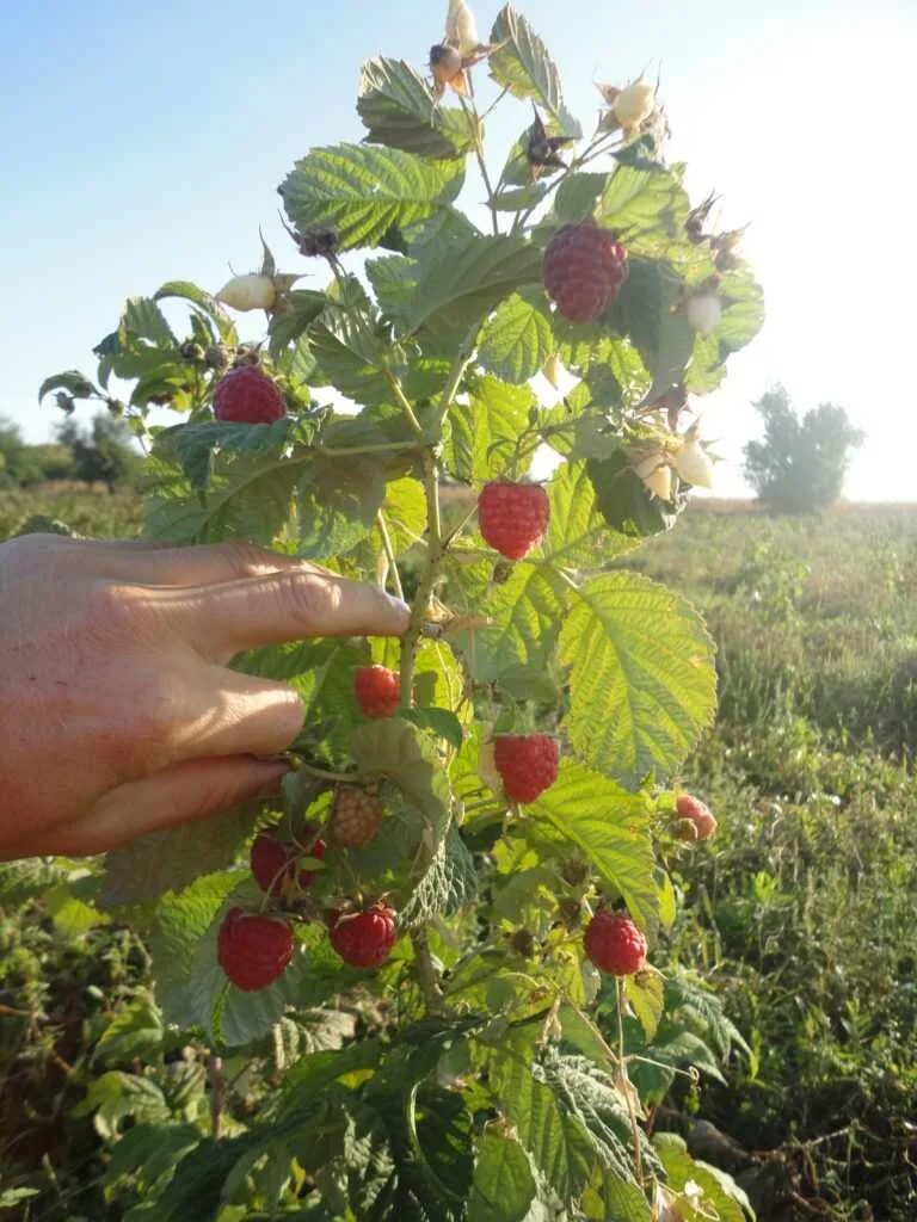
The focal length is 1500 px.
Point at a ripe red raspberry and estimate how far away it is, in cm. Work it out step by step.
Location: (583, 270)
Edges: (578, 321), (590, 221)
Span in the image = √((590 - 578)² + (321 - 221)²) = 101 px
Physical span ≈ 2.5 cm
Distance from the camera = focal length × physical span / span in the image = 1500 × 2.5 / 101 = 37.1 cm
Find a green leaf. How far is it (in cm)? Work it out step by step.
Location: (635, 677)
Edges: (623, 572), (644, 777)
Span in the image = √((644 - 623)² + (777 - 572)²) = 206 px
Physical span ≈ 6.3 cm
Distance from the camera = focal length × physical span / span in the image = 1500 × 6.3 / 206 = 45.9 cm
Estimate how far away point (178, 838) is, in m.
0.44
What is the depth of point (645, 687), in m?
0.46
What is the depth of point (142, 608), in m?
0.40
